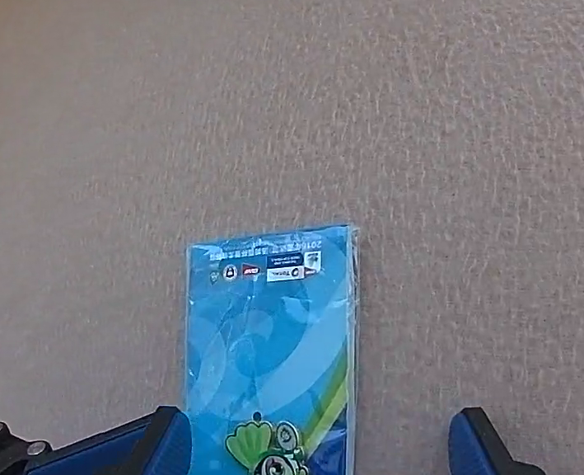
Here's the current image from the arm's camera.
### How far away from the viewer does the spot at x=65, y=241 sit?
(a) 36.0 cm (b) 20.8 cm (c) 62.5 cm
(b) 20.8 cm

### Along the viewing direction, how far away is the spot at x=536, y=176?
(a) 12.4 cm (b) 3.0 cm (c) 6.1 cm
(a) 12.4 cm

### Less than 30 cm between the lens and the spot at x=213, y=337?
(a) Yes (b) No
(a) Yes

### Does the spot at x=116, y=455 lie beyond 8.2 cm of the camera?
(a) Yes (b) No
(a) Yes

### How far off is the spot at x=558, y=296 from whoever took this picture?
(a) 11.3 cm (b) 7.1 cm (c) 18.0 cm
(a) 11.3 cm

